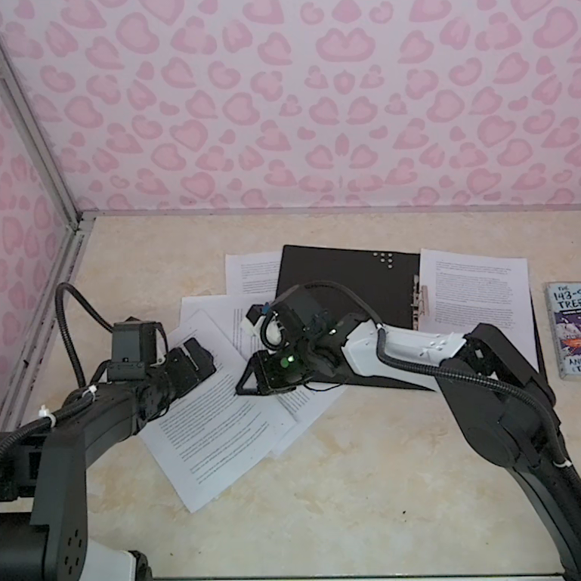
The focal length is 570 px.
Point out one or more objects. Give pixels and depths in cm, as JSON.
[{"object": "printed paper sheet back", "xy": [246, 275], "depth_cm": 112.9}]
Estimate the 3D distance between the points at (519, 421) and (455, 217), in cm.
69.7
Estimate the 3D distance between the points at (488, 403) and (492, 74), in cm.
67.3
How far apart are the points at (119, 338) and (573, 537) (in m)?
0.593
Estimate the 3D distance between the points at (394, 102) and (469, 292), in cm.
39.0
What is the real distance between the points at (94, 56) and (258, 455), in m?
0.736
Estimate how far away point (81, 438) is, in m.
0.486
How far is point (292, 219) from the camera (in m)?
1.224
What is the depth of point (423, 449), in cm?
89.9
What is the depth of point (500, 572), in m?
0.793
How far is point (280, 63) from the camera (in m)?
1.009
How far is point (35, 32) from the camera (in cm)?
95.2
